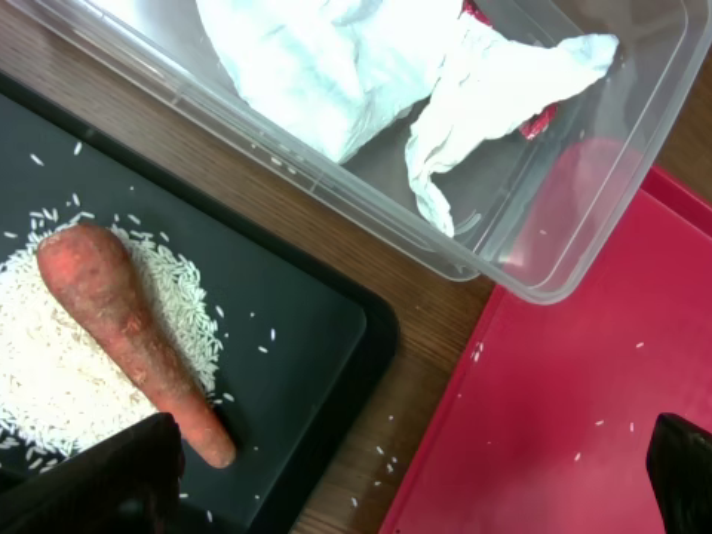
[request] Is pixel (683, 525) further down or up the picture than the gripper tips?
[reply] down
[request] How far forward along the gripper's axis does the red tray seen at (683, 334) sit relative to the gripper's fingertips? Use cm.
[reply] approx. 24.2 cm
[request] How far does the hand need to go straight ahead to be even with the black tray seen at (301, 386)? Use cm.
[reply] approx. 15.7 cm
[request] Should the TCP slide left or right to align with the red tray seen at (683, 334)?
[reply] right
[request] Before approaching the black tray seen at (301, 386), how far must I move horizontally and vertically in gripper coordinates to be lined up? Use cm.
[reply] left: 7.0 cm, down: 11.8 cm
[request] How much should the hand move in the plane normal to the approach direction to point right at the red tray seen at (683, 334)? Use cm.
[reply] right: 20.5 cm, down: 13.8 cm
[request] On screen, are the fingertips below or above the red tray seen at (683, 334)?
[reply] below
